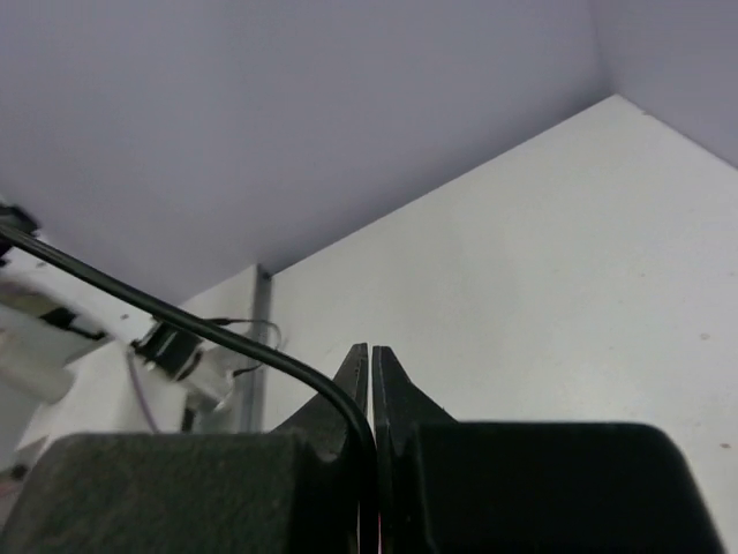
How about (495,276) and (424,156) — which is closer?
(495,276)

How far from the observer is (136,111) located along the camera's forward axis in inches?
28.37

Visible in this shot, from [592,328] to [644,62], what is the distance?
40.8 centimetres

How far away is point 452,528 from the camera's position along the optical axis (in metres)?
0.030

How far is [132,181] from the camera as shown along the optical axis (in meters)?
0.797

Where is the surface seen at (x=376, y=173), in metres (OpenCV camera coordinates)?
(0.003, -0.197, 0.841)

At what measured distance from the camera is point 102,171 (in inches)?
30.62

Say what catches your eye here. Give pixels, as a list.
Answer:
- cable [208, 332]

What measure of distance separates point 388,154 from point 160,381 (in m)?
0.588

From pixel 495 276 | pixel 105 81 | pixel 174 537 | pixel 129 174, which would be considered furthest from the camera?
pixel 129 174

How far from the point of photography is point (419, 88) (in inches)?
29.51

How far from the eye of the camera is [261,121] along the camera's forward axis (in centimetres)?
75.6

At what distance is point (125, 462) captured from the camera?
33 millimetres

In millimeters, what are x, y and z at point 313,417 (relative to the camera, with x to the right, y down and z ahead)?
(-12, 26, 86)

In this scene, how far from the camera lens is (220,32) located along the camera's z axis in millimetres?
665

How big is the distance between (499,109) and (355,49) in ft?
0.884

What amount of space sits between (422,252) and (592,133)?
327 mm

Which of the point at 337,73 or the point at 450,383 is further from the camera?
the point at 337,73
